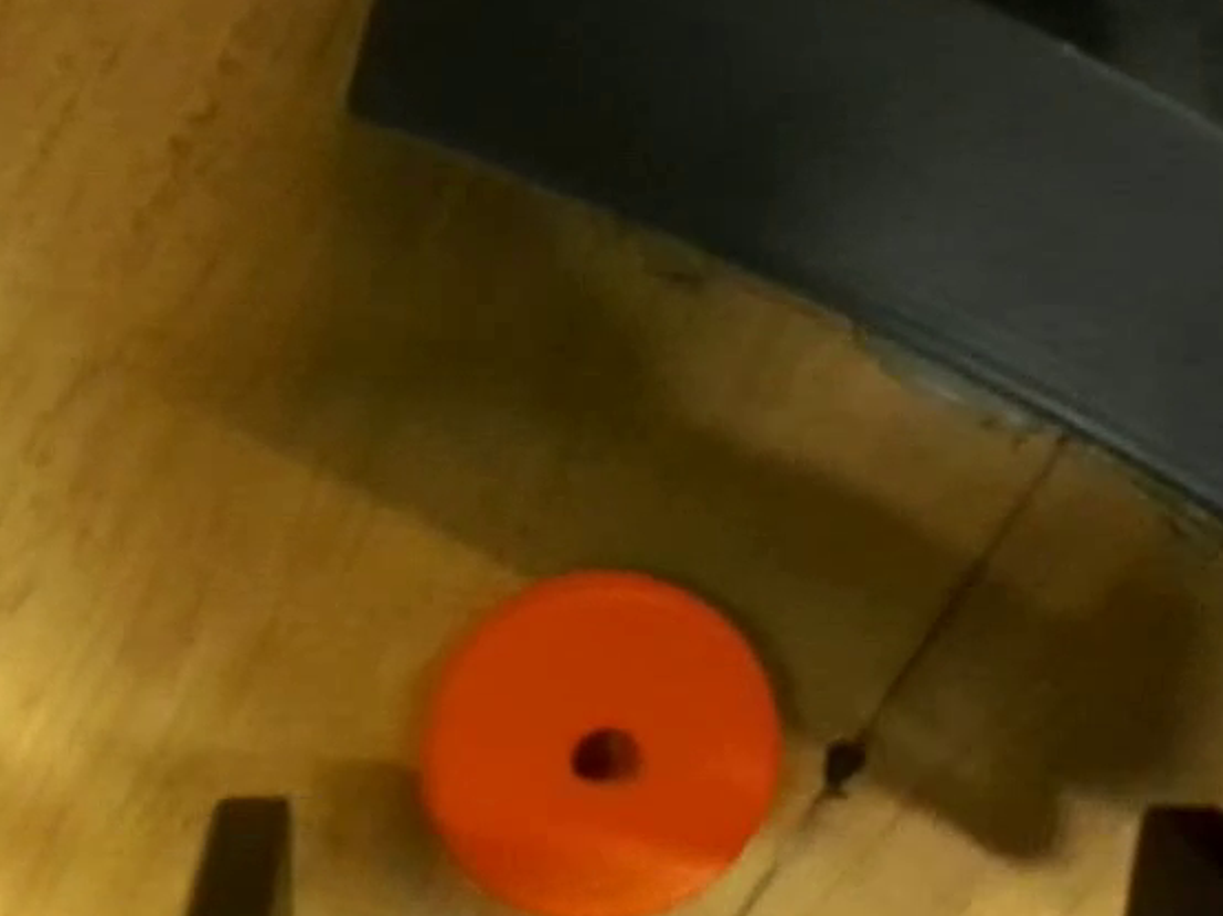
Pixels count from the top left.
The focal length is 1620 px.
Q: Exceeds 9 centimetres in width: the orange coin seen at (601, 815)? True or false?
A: False
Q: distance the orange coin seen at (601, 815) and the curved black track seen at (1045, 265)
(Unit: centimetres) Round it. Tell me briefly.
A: 7 centimetres
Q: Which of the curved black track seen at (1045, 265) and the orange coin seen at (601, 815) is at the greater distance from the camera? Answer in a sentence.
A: The orange coin is the farther one.
